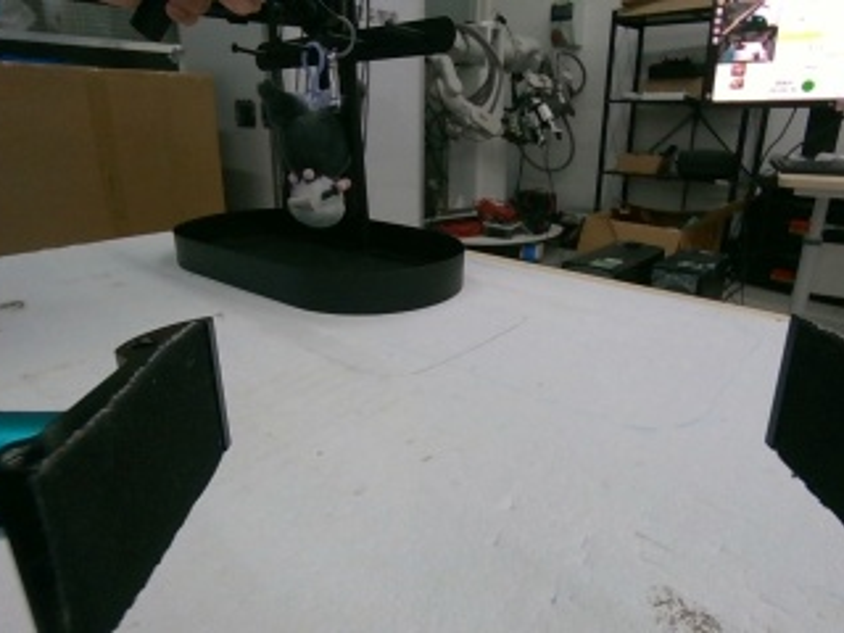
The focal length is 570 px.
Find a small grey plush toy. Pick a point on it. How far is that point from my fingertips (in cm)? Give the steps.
Where the fingertips would meet: at (480, 359), depth ≈ 11.2 cm
Small grey plush toy: at (309, 125), depth ≈ 48.3 cm
Ahead = object depth - fingertip depth = 48.3 - 11.2 = 37.1 cm
Right of the fingertips ≈ -11.4 cm
Down from the fingertips ≈ -17.1 cm
Straight-line distance = sqrt(ahead^2 + right^2 + down^2) = sqrt(37.1^2 + (-11.4)^2 + (-17.1)^2) = 42.4 cm
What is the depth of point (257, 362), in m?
0.321
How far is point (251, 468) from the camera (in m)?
0.228
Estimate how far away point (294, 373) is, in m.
0.309
